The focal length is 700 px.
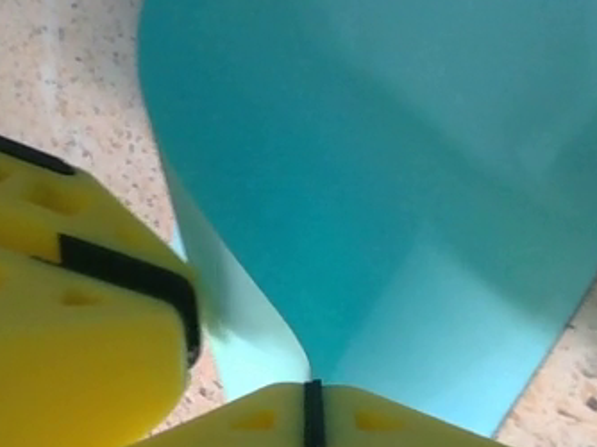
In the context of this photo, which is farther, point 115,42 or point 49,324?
point 115,42

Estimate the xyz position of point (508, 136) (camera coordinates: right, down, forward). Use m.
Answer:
(0.031, -0.013, 0.103)

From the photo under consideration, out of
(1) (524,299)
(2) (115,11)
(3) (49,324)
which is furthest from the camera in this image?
(2) (115,11)

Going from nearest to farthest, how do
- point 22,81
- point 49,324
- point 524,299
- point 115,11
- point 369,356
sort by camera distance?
point 49,324
point 524,299
point 369,356
point 115,11
point 22,81

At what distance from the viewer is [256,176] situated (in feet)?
0.505

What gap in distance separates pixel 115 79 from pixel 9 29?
0.078m

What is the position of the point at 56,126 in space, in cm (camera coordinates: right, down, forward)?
(-8.1, -3.3, 23.3)

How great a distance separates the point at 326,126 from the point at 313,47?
15 mm

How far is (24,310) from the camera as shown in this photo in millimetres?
82

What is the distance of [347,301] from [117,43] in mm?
98

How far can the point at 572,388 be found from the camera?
107mm

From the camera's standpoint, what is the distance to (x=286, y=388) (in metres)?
0.088

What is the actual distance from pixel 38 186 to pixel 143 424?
44 millimetres

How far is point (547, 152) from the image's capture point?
9.8 cm

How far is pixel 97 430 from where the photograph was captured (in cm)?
9.1

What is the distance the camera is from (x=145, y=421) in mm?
97

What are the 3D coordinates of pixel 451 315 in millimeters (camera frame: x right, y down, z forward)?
(26, 16, 121)

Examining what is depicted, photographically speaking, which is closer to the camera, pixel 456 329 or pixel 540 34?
pixel 540 34

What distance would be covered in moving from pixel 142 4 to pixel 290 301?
8.2cm

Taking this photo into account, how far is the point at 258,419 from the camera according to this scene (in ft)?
0.265

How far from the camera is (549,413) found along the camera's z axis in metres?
0.112

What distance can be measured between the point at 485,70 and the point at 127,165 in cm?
12.5
